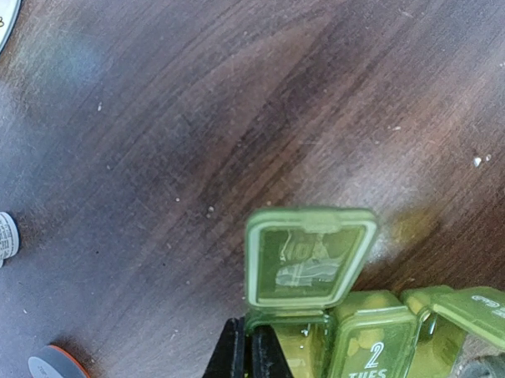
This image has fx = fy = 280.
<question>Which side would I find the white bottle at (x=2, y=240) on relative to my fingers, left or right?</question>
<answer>left</answer>
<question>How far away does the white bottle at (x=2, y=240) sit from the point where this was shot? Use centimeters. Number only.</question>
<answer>12.4</answer>
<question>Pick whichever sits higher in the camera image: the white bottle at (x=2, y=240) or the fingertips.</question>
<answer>the white bottle at (x=2, y=240)</answer>
